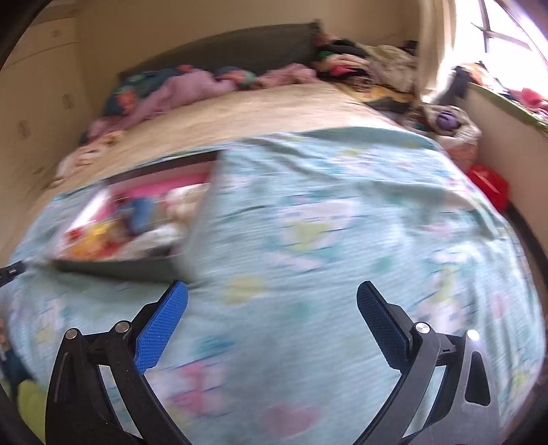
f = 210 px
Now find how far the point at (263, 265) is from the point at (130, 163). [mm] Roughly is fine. around 541 mm
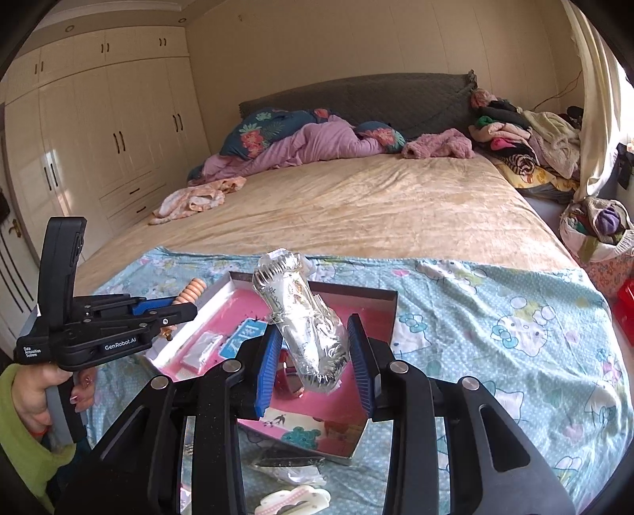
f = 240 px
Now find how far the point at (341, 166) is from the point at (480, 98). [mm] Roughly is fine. around 1258 mm
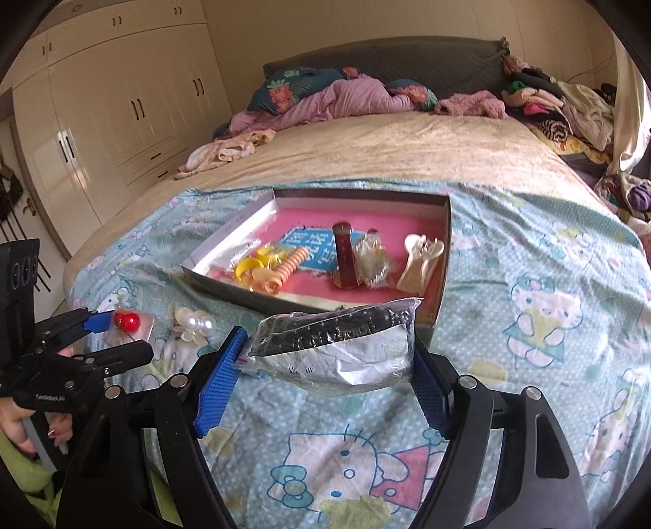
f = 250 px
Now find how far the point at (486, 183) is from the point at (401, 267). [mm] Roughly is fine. around 314 mm
